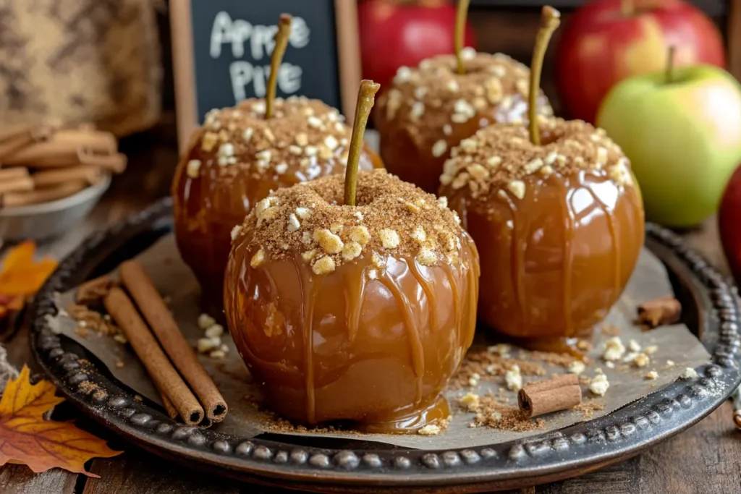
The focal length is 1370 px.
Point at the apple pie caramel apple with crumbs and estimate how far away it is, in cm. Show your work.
Position in the image: (352, 297)
Opposite edges: (364, 81), (373, 430)
Size in pixels = √((373 - 364)² + (430 - 81)²) = 349 px
True size ≈ 10.9 cm
Depth = focal length × true size / size in pixels = 1370 × 10.9 / 349 = 42.8 cm
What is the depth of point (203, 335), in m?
0.502
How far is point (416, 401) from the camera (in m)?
0.436
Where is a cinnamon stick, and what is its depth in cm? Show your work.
Position in the image: (172, 338)
Opposite edges: (124, 262), (222, 419)
Size in pixels = √((222 - 124)² + (419 - 262)²) = 185 px
True size ≈ 6.4 cm
Depth = focal length × true size / size in pixels = 1370 × 6.4 / 185 = 47.4 cm
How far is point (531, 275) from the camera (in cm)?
47.2
